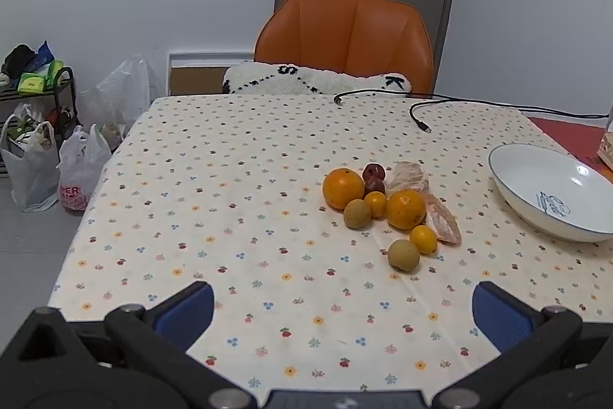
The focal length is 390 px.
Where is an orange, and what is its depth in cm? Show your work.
Pixel: (342, 185)
Endpoints: (324, 197), (360, 176)
Size in pixels = √((360 - 324)² + (197 - 176)²) = 42 px
True size ≈ 4.1 cm
Distance from the camera = focal length × true size / size in pixels = 390 × 4.1 / 42 = 38.1 cm
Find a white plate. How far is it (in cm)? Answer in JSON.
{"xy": [558, 195], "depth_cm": 47.8}
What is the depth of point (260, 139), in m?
0.51
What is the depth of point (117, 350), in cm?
8.0
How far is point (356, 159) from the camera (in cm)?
49.3
